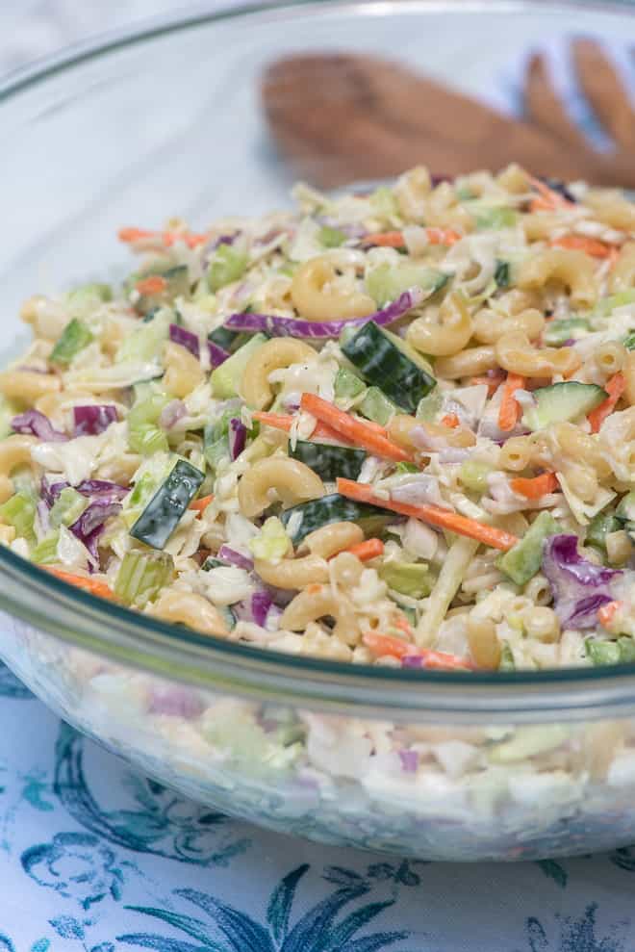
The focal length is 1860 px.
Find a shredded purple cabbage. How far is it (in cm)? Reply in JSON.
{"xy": [323, 326], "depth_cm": 59.3}
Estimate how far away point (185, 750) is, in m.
0.501
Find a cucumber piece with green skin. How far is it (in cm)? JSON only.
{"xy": [331, 515], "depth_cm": 54.5}
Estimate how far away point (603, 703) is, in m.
0.459
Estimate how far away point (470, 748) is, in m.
0.478
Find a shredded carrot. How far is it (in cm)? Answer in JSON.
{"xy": [430, 516], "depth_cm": 53.4}
